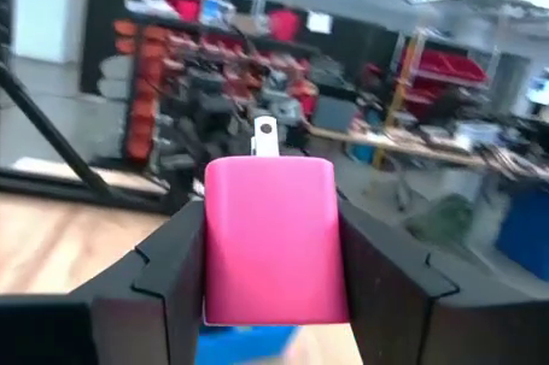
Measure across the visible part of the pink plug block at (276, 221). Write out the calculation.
Real size ≈ 3.8 cm
Edge pixels: (276, 157), (276, 324)
Size in the image = 324 - 157 = 167 px
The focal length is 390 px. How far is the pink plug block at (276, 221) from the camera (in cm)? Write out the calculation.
Distance from the camera = focal length · real size / size in the image = 390 · 3.8 / 167 = 8.9 cm
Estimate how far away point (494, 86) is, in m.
4.03
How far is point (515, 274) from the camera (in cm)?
252.6
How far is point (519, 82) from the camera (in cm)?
400.1
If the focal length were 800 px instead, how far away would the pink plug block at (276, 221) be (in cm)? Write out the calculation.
Distance from the camera = focal length · real size / size in the image = 800 · 3.8 / 167 = 18.2 cm
